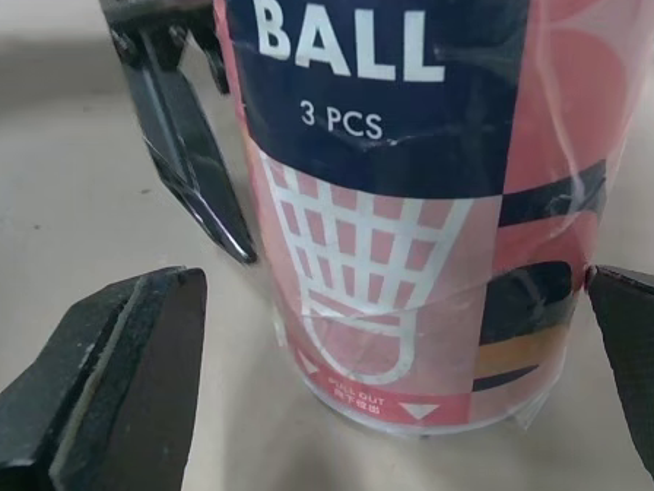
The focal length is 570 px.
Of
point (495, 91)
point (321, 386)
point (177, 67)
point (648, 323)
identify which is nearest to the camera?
point (495, 91)

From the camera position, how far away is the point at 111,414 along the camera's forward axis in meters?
0.06

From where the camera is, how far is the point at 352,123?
0.06 meters

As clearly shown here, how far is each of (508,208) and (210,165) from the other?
0.294 feet

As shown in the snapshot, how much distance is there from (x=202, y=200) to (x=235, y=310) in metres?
0.03

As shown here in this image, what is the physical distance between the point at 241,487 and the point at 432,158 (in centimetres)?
7.0

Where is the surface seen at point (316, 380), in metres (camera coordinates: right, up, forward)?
(-0.002, -0.025, 0.108)

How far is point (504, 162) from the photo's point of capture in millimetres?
65

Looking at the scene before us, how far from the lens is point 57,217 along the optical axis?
165 millimetres

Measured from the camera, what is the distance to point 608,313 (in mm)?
92

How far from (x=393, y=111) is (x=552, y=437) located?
0.07 meters

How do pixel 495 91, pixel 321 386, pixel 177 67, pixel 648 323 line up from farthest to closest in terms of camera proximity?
1. pixel 177 67
2. pixel 321 386
3. pixel 648 323
4. pixel 495 91

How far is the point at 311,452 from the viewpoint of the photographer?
105 millimetres

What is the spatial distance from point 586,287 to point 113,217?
4.91 inches

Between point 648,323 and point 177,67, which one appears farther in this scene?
point 177,67

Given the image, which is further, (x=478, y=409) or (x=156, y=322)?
(x=478, y=409)

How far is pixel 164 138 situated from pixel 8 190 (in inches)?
2.68

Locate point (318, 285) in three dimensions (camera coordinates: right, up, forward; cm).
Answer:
(-0.1, -0.6, 8.8)

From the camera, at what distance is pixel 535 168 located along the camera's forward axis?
0.07m

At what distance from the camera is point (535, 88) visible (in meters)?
0.06

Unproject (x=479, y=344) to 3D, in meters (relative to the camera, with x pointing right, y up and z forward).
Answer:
(0.023, -0.015, 0.087)

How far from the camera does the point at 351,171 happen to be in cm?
6.8
